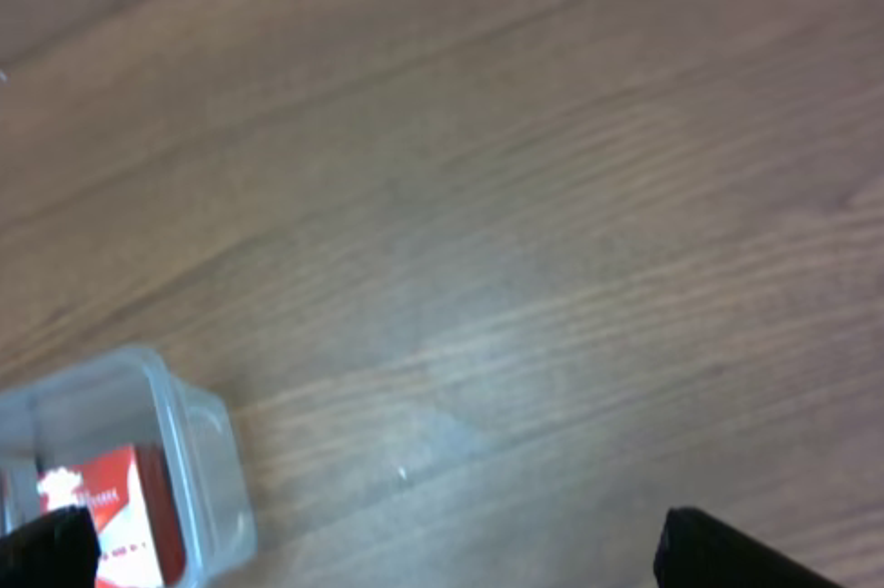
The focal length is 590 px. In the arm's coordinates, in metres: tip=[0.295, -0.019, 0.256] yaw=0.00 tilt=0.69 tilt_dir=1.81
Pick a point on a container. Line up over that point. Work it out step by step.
Container: at (113, 401)
Going straight down, the gripper lands at: (454, 491)
Gap right in the image ≈ -0.205 m
Gap up in the image ≈ 0.050 m
Image right, in the arm's axes = (cos(yaw), sin(yaw)) = (cos(0.00), sin(0.00)) = (1.000, 0.000)
Image up, in the arm's axes = (-sin(yaw), cos(yaw)) = (0.000, 1.000)
Move = gap right * image right + gap up * image up = -0.205 * (1.000, 0.000) + 0.050 * (0.000, 1.000) = (-0.205, 0.050) m
Target = tip + move = (0.295, -0.019) + (-0.205, 0.050) = (0.090, 0.031) m
Length of the move = sqrt((-0.205)^2 + 0.050^2) = 0.211 m
Lined up before moving (within 0.02 m)? 0.211 >= 0.02, so no
